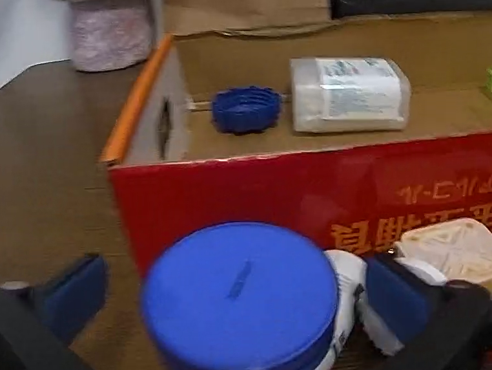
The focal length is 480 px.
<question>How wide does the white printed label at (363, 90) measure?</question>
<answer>about 55 millimetres</answer>
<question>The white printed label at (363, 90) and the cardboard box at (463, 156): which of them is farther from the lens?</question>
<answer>the white printed label</answer>
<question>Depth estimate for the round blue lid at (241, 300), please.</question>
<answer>about 148 millimetres</answer>
